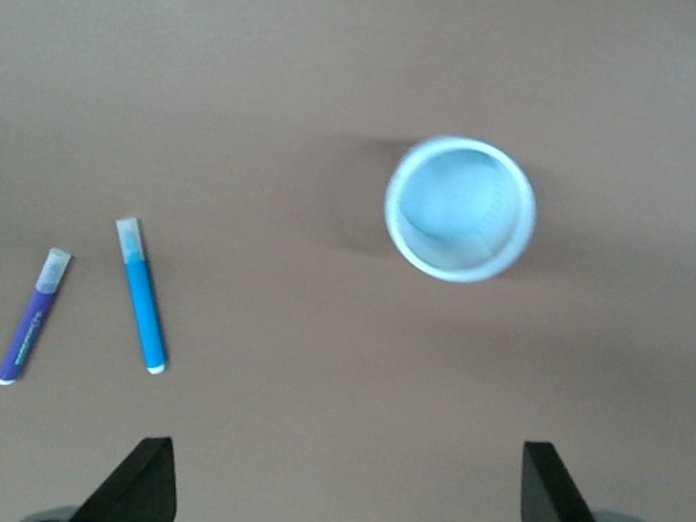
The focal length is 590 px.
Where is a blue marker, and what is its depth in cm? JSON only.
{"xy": [138, 275], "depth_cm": 47.5}
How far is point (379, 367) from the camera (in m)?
0.499
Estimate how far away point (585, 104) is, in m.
0.446
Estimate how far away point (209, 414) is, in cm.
51.2
